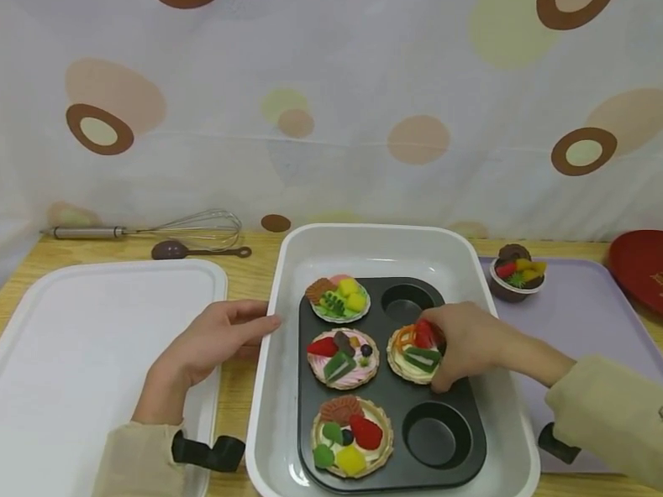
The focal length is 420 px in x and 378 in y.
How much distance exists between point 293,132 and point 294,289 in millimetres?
220

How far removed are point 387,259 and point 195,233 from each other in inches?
10.85

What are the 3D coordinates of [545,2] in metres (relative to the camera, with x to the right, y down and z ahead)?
(0.200, -0.255, 0.374)

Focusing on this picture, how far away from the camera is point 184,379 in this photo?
1.251ft

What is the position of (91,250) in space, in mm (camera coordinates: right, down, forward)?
(-343, 3, 614)

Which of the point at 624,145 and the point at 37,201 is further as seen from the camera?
the point at 37,201

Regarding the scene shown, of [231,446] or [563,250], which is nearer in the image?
[231,446]

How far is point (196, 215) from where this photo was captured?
0.605m

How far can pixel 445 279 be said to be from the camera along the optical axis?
0.551 metres

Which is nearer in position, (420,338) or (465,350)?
(465,350)

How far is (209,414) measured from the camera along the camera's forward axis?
438 millimetres

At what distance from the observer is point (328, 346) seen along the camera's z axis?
431 millimetres

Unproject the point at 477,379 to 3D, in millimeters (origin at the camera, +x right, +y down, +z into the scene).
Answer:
(159, 158, 450)

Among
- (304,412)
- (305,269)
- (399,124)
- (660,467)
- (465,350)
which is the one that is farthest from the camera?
(305,269)

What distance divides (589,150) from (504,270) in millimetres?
195

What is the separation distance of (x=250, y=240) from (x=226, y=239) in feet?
0.143

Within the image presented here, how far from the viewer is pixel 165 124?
487mm

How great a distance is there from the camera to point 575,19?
386 mm

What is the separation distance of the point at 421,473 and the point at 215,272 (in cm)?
35.7

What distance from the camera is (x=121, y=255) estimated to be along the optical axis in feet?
2.023

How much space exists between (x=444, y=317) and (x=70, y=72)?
469mm

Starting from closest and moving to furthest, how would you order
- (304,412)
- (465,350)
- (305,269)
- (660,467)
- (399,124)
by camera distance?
(660,467)
(465,350)
(304,412)
(399,124)
(305,269)

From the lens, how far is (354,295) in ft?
1.586
